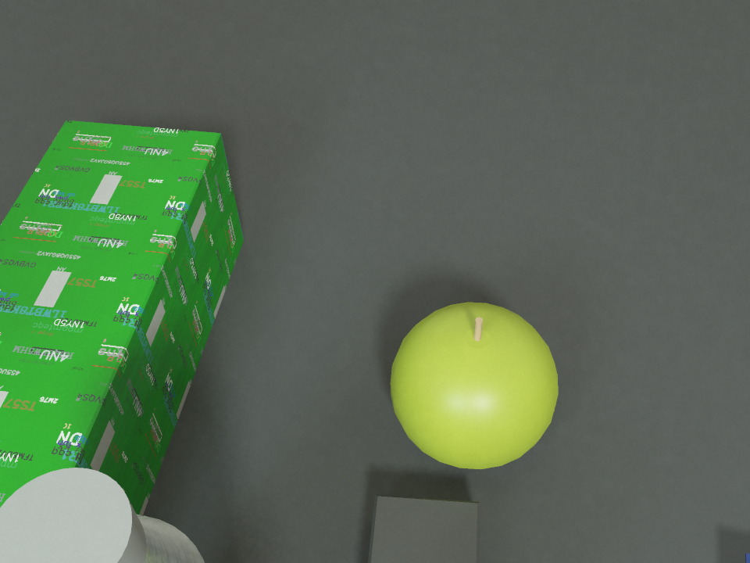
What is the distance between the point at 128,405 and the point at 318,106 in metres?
0.24

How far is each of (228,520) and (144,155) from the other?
0.15 meters

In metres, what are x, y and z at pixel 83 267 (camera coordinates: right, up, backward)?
(-0.106, 0.005, -0.319)

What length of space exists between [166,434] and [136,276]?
67mm

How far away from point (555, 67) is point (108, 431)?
0.33 meters

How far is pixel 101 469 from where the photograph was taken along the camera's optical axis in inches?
11.24

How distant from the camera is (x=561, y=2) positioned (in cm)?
54.4

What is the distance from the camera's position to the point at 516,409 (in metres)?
0.30

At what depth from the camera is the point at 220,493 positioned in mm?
331

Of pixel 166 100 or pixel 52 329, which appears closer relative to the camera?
pixel 52 329

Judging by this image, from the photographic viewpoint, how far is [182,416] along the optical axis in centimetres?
35.4

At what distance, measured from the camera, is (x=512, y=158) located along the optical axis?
450mm

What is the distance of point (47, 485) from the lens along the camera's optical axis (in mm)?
187

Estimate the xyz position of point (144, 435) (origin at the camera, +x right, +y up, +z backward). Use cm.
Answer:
(-8.4, -5.6, -31.9)

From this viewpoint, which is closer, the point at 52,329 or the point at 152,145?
the point at 52,329

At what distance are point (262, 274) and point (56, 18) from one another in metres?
0.27

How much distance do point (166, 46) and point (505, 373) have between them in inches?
13.17

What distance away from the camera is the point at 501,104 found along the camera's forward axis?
0.48m

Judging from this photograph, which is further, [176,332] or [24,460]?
[176,332]

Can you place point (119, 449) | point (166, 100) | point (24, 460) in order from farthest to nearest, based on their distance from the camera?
point (166, 100) > point (119, 449) > point (24, 460)

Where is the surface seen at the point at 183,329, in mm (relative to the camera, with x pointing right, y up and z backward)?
(-76, -19, -348)

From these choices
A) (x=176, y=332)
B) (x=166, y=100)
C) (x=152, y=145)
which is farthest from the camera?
(x=166, y=100)

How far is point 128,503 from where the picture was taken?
0.18m
